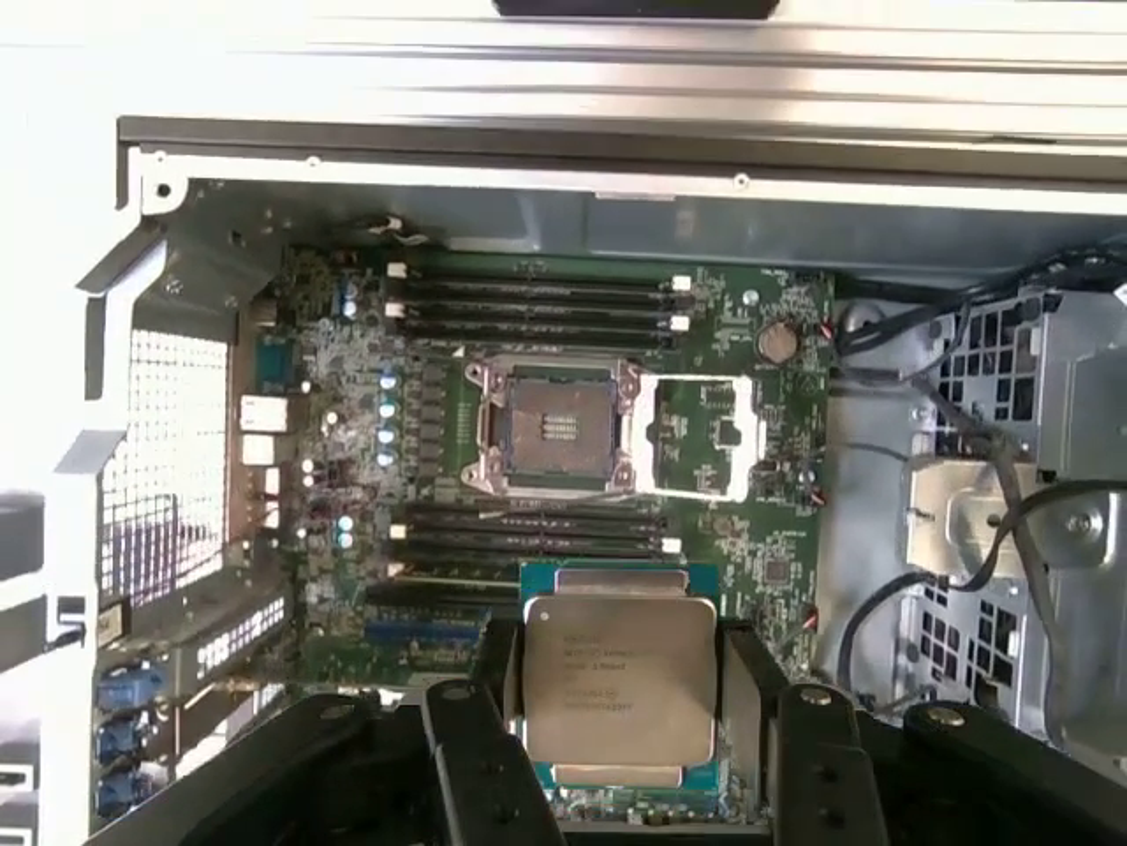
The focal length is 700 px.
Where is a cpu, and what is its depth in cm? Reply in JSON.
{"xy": [620, 677], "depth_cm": 15.5}
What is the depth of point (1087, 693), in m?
0.285
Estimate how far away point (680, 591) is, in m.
0.157
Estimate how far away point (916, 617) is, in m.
0.394
